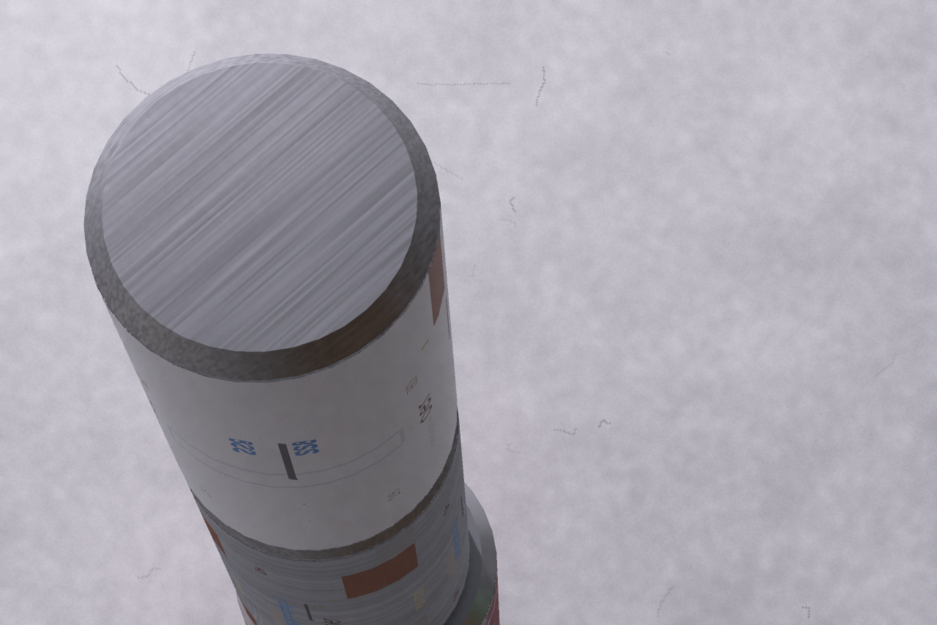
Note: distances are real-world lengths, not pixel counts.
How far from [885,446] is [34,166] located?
1.015 feet

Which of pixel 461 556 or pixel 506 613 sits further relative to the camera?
pixel 506 613

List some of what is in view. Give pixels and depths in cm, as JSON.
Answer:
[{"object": "can", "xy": [282, 294], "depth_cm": 42.5}]

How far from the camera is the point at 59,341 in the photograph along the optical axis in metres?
0.803

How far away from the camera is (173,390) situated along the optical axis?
44.4cm

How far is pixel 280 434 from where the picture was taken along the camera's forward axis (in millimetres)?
452

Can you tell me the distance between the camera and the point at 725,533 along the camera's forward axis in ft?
2.535

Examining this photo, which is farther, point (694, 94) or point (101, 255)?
point (694, 94)

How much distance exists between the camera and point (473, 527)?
661mm

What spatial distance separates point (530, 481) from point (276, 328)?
1.201ft

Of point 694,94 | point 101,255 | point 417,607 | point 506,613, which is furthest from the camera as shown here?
point 694,94

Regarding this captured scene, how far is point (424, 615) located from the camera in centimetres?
62.0

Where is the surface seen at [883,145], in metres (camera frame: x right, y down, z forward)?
(0.145, -0.058, 0.822)

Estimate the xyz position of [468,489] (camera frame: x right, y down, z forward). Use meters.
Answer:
(0.000, 0.050, 0.669)

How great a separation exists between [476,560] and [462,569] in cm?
2.5

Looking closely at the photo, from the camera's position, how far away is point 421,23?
0.844m

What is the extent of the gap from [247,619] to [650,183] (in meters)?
0.243

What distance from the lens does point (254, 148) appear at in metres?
0.436
